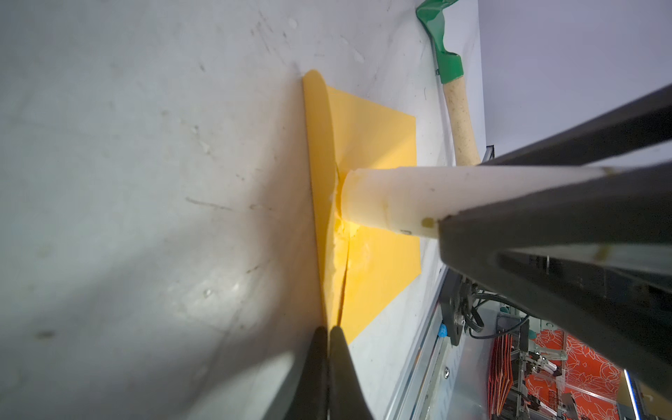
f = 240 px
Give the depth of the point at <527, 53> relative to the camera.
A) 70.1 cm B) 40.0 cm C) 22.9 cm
B) 40.0 cm
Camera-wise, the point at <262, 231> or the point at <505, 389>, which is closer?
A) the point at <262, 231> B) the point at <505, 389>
A) the point at <262, 231>
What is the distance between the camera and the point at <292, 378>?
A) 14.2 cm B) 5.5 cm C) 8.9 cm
C) 8.9 cm
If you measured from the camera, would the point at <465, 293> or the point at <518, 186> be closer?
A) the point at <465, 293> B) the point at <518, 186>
B) the point at <518, 186>
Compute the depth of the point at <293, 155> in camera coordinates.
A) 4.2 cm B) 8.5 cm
B) 8.5 cm
